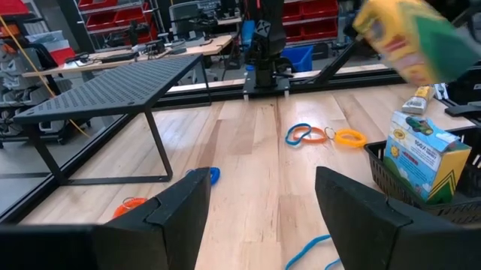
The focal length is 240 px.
<question>How far must the fingertips go to be at the box at column 426, row 154, in cm?</question>
<answer>20.3</answer>
<question>How far must the fingertips go to be at the black tray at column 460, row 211, in cm?</question>
<answer>25.0</answer>
